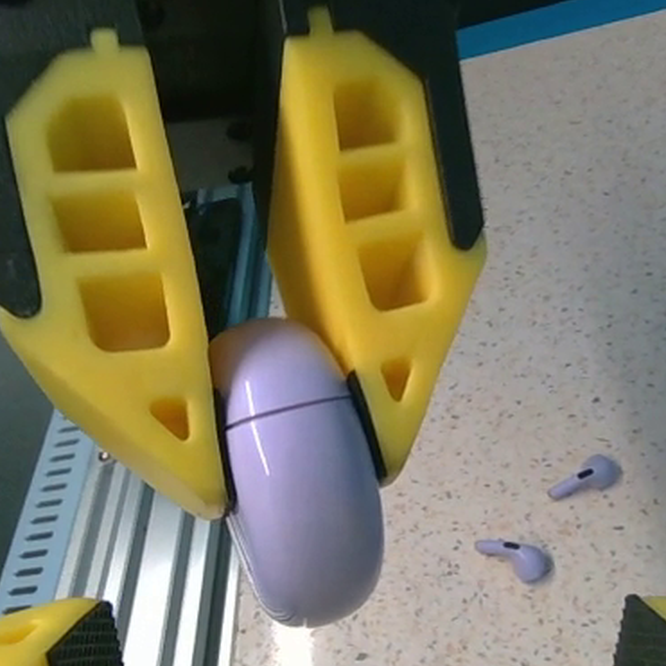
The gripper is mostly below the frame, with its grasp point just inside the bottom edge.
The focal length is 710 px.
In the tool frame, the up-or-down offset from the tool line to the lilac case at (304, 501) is 0.7 inches up.
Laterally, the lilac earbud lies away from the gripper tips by 2.8 inches right.
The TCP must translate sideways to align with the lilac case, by 0.3 inches left.
